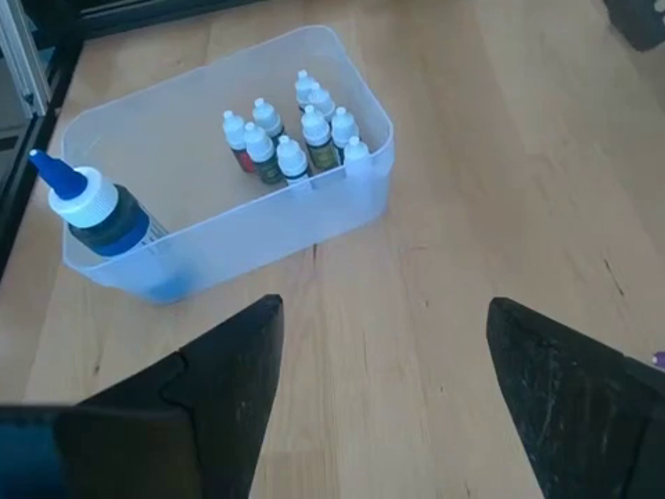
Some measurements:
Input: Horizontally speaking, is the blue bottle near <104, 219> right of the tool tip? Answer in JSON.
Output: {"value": false}
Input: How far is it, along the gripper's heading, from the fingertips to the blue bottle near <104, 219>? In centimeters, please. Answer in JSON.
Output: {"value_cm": 11.3}
